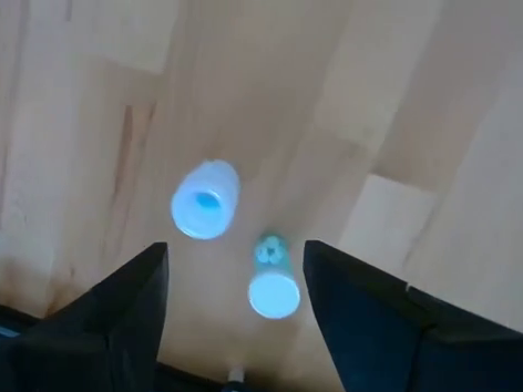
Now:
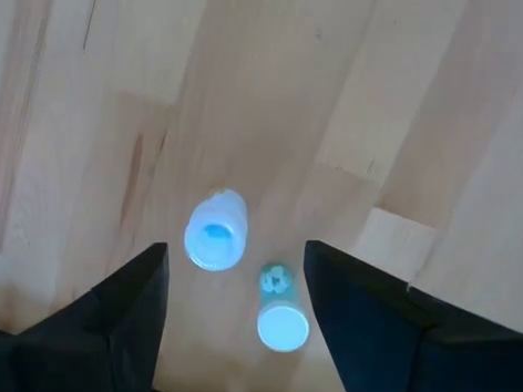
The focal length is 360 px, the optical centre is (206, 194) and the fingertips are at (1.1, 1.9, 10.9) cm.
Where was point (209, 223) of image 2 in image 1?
[196, 190]
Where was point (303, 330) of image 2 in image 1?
[294, 297]
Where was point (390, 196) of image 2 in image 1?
[386, 162]
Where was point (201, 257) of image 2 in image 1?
[189, 226]
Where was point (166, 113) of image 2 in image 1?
[154, 84]
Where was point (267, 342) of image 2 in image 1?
[259, 310]
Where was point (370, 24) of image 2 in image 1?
out of view
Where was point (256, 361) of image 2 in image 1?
[253, 330]
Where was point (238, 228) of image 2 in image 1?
[229, 197]
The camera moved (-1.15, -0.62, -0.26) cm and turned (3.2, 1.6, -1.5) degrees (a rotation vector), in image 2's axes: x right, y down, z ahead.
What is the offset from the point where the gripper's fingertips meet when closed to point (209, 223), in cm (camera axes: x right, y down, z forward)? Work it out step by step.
Match in image 1: (196, 190)
Lens distortion: small
Without the rotation = (196, 190) rotated by (-3.2, -1.6, 1.5) degrees = (186, 210)
Parallax in x = 186 - 209 = -23 px
Pixels from centre = 186 - 206 = -20 px
Depth = (focal length * move right - pixels from centre * move ahead) / parallax = (360 * (-1.15) - (-20) * (-0.26)) / (-23) = (-414 - 5.2) / (-23) = -419.2 / (-23) = 18.2 cm
Right of the camera = (x - centre x) * depth / focal length = (209 - 206) * 18.2 / 360 = 0.2 cm
Down from the camera = (y - centre y) * depth / focal length = (223 - 194) * 18.2 / 360 = 1.5 cm
Offset = (right, down, depth) - fingertips = (0.2, 1.5, 18.2) - (1.1, 1.9, 10.9) = (-0.9, -0.4, 7.3) cm
Between the fingers? no
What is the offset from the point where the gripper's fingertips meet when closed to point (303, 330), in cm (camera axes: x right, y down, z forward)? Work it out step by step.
Match in image 1: (294, 297)
Lens distortion: small
Without the rotation = (294, 297) rotated by (-3.2, -1.6, 1.5) degrees = (282, 321)
Parallax in x = 282 - 303 = -21 px
Pixels from centre = 282 - 206 = 76 px
Depth = (focal length * move right - pixels from centre * move ahead) / parallax = (360 * (-1.15) - 76 * (-0.26)) / (-21) = (-414 - (-19.76)) / (-21) = -394.24 / (-21) = 18.8 cm
Right of the camera = (x - centre x) * depth / focal length = (303 - 206) * 18.8 / 360 = 5.1 cm
Down from the camera = (y - centre y) * depth / focal length = (330 - 194) * 18.8 / 360 = 7.1 cm
Offset = (right, down, depth) - fingertips = (5.1, 7.1, 18.8) - (1.1, 1.9, 10.9) = (4.0, 5.2, 7.9) cm
Between the fingers? no
